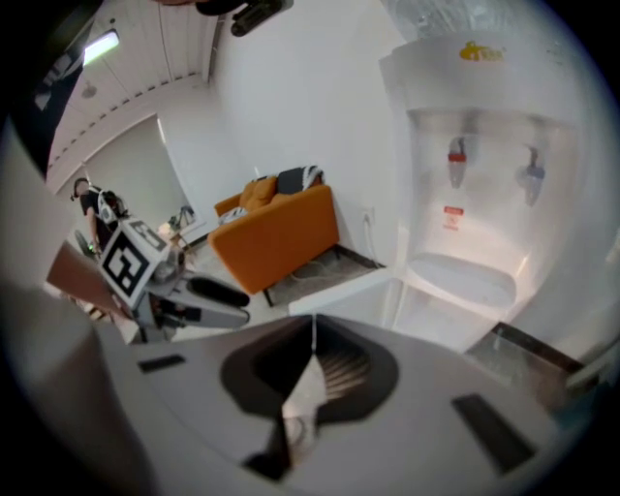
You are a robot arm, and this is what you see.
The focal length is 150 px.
Would you say the door at (x=339, y=291) lies more than 0.6 m from where the camera is? True or false?
false
Pick the nearer of the spot at (x=306, y=205) and the spot at (x=368, y=281).
the spot at (x=368, y=281)
Tell me which of the spot at (x=220, y=139) and the spot at (x=421, y=268) sits nearer to the lens.
the spot at (x=421, y=268)
Say the depth of the spot at (x=209, y=221). Round it.
2.26 m
How much distance separates the camera from the spot at (x=295, y=208)? Round it.
0.72 m
What's the distance to the spot at (x=295, y=237) from the camera position? Round it.
0.78 m
